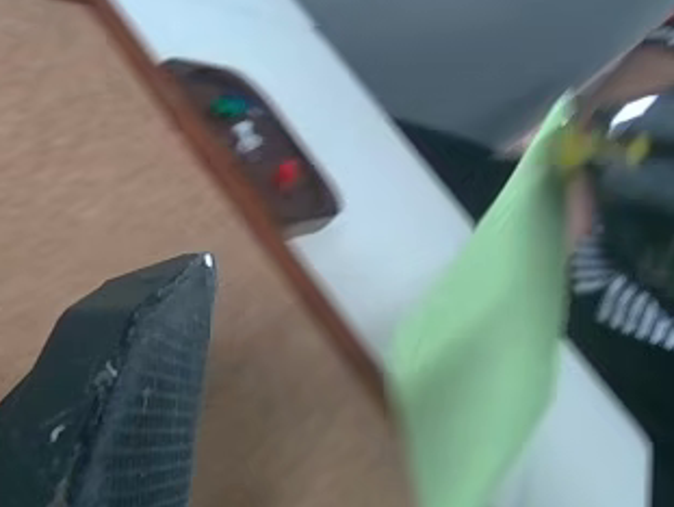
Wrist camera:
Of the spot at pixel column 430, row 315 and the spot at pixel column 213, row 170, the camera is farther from the spot at pixel column 213, row 170.
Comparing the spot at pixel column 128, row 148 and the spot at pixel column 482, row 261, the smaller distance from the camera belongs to the spot at pixel column 482, row 261.
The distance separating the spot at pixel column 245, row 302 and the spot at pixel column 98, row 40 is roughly 12.1 cm.
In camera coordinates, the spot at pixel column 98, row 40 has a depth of 31.9 cm.
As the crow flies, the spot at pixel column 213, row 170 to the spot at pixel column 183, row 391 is 23.5 cm.
